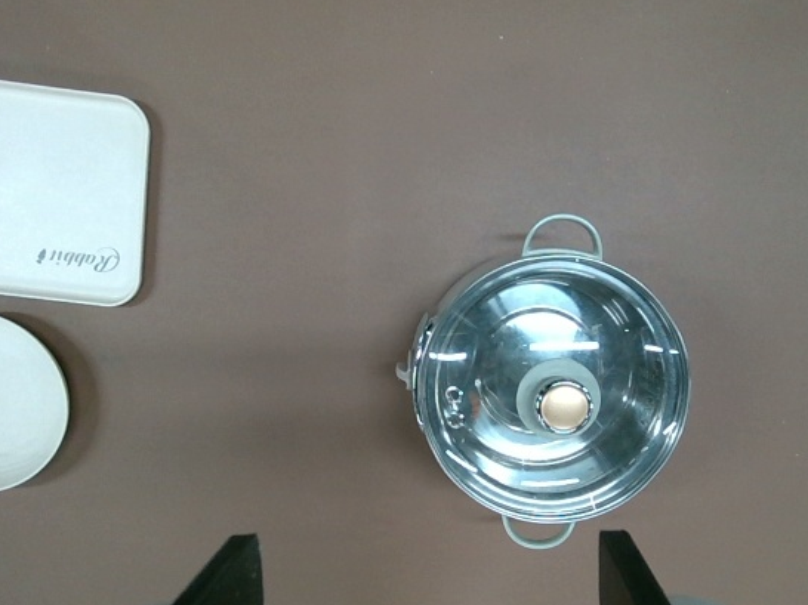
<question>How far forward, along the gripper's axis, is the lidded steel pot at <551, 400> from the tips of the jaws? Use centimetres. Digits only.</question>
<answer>29.1</answer>
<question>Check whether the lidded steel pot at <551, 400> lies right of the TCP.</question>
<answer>yes</answer>
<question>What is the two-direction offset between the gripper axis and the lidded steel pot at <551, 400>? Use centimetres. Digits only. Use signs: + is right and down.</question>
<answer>7.9, 2.7</answer>
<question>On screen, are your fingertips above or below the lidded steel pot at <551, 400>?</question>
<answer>below</answer>
